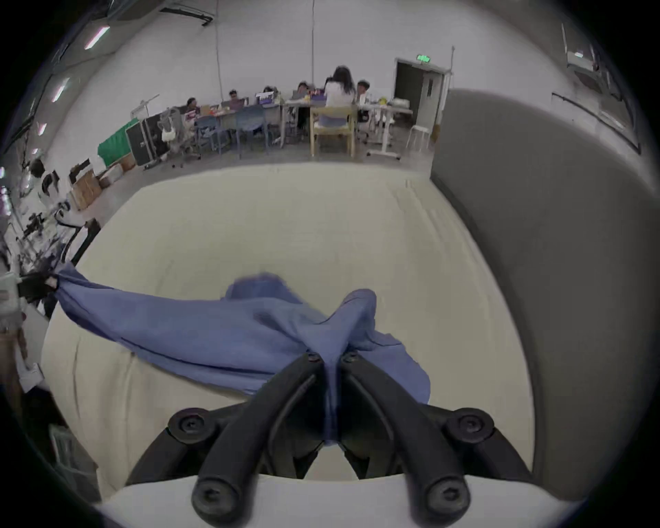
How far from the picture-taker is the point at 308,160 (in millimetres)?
2244

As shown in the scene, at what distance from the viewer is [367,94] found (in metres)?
2.396

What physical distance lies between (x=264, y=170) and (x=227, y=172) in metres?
0.223

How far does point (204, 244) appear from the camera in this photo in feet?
1.627

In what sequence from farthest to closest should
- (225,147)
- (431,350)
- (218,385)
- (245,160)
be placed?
(225,147) → (245,160) → (431,350) → (218,385)

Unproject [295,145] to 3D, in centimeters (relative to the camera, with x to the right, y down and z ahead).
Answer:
(-55.2, -192.5, 276.7)

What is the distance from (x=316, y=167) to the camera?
833 millimetres

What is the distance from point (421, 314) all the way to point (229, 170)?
1.074m

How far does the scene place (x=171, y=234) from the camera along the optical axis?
530 millimetres

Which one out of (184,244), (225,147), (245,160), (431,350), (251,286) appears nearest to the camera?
(431,350)

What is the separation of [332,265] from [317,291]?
78 millimetres

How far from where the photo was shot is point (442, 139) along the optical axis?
69.2cm

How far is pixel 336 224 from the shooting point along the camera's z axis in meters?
0.544

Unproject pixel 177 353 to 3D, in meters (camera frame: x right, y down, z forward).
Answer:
(-0.262, 0.153, 0.246)

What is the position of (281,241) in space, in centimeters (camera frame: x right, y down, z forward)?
(-12.6, -6.1, 49.8)

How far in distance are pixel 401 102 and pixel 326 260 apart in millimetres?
2773

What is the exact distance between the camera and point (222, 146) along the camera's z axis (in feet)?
9.977

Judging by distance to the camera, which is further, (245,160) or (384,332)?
(245,160)

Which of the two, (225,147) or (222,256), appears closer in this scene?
(222,256)

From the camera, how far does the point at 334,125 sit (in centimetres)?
206.0

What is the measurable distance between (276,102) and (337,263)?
3.400m

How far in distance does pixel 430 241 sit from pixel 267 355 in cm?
50.0

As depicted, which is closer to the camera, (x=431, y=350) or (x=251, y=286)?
(x=431, y=350)
